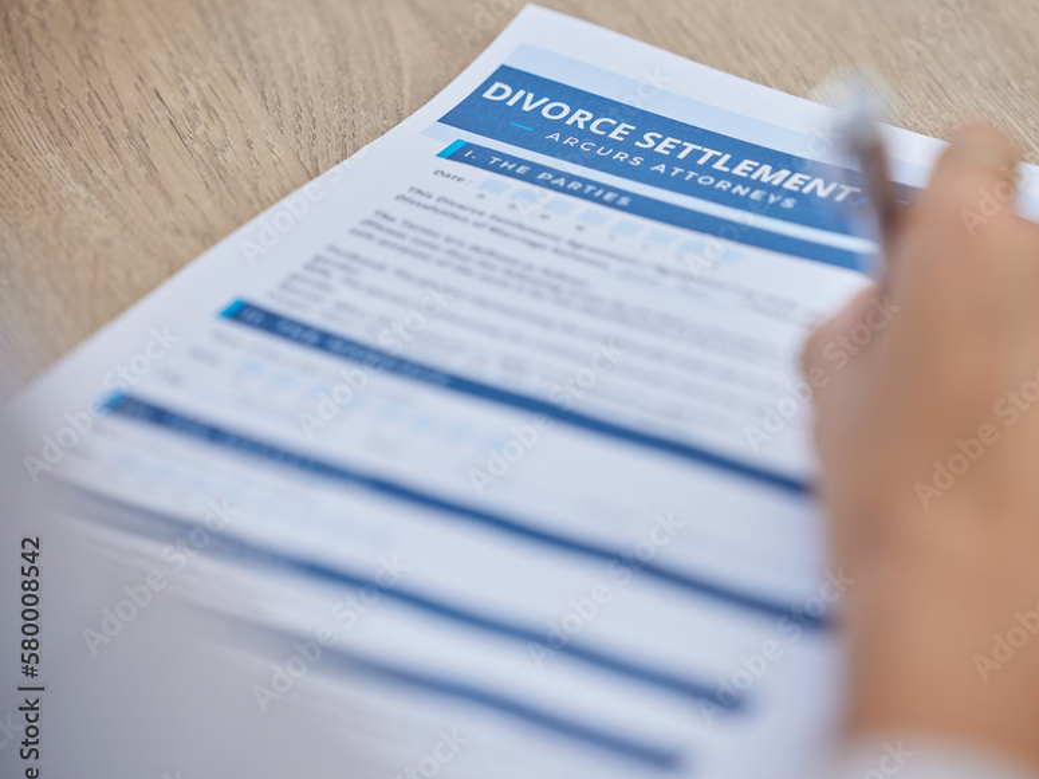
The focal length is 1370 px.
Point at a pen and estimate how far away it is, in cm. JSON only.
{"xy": [870, 165], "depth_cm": 31.0}
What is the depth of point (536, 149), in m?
0.40
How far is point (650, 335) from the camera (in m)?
0.35
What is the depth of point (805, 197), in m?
0.39
